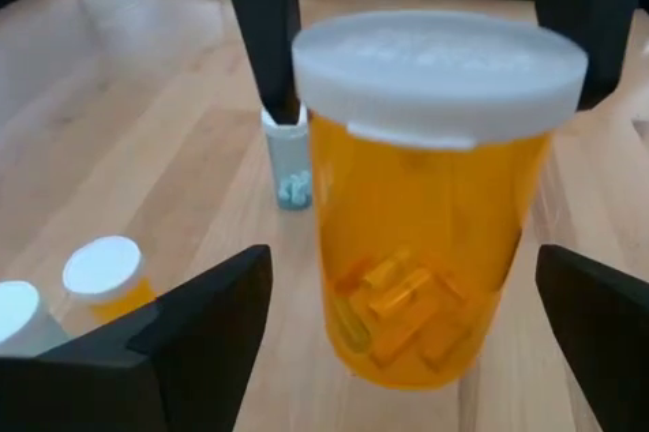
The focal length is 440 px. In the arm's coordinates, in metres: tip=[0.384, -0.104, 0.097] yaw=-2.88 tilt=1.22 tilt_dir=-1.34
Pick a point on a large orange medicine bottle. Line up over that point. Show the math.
Large orange medicine bottle: at (427, 202)
Going straight down, the gripper lands: below the picture
Error right in the picture: about -0.004 m
Error up in the picture: about -0.027 m, after correcting for the viewing angle (in raw pixels, the point is above the landing spot)
Picture right, in the arm's axes = (cos(yaw), sin(yaw)) = (cos(-2.88), sin(-2.88)) = (-0.966, -0.259)
Picture up, in the arm's axes = (-sin(yaw), cos(yaw)) = (0.259, -0.966)
Move = error right * picture right + error up * picture up = -0.004 * (-0.966, -0.259) + (-0.027) * (0.259, -0.966) = (-0.003, 0.027) m
New position = tip + move = (0.384, -0.104) + (-0.003, 0.027) = (0.381, -0.077) m
Distance to move = sqrt((-0.003)^2 + 0.027^2) = 0.027 m
Lined up before moving (within 0.02 m)? 0.027 >= 0.02, so no
